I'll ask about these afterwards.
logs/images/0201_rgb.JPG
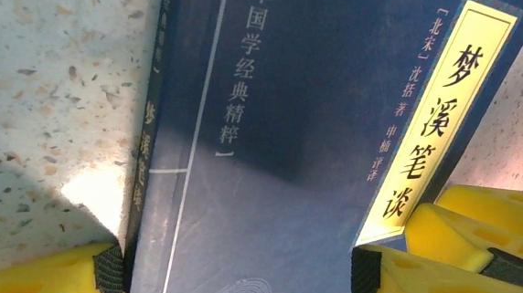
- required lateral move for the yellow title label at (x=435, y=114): right
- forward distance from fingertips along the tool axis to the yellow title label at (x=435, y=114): 5 cm
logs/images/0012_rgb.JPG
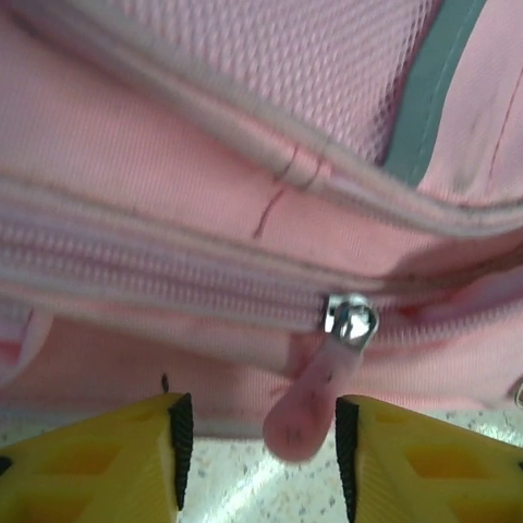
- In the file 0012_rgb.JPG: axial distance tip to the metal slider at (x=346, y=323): 1 cm
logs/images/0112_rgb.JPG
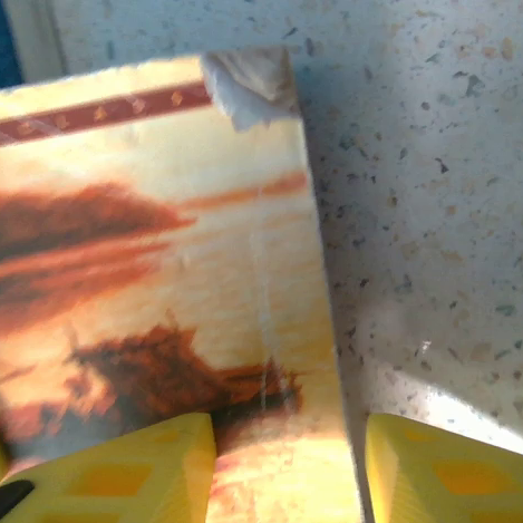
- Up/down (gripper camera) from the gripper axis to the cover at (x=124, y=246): up
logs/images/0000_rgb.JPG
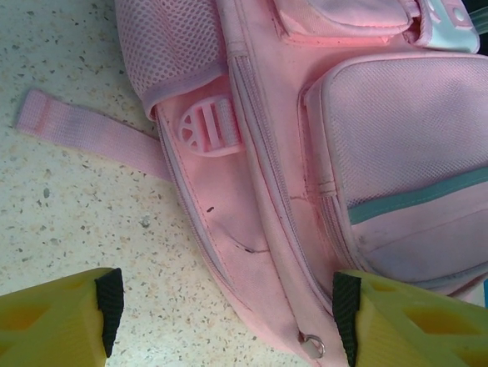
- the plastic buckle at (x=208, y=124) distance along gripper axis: 10 cm
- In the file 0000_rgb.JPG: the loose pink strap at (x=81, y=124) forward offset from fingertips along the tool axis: 12 cm
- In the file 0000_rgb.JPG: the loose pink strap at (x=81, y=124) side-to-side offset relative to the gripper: left by 9 cm
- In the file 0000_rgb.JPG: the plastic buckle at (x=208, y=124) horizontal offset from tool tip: left by 1 cm
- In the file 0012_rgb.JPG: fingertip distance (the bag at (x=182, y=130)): 6 cm
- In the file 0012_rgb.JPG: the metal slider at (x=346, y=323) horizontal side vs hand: right
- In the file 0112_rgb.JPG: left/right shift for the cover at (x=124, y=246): left by 3 cm
